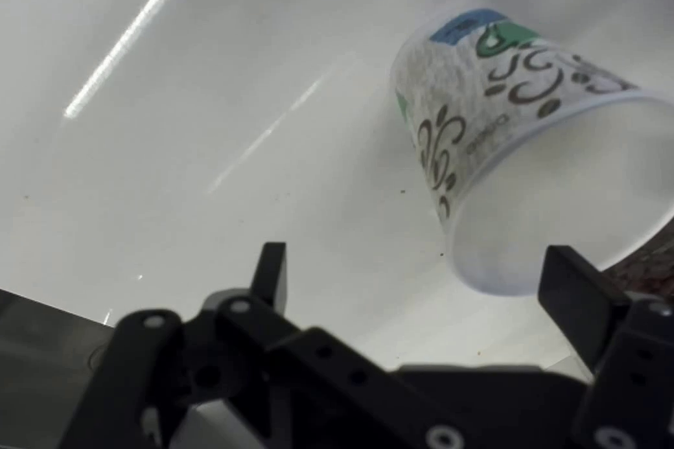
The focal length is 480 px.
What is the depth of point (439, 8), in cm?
22.2
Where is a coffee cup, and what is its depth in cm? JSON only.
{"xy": [522, 122], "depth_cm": 14.0}
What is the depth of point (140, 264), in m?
0.297
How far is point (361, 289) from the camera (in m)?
0.353
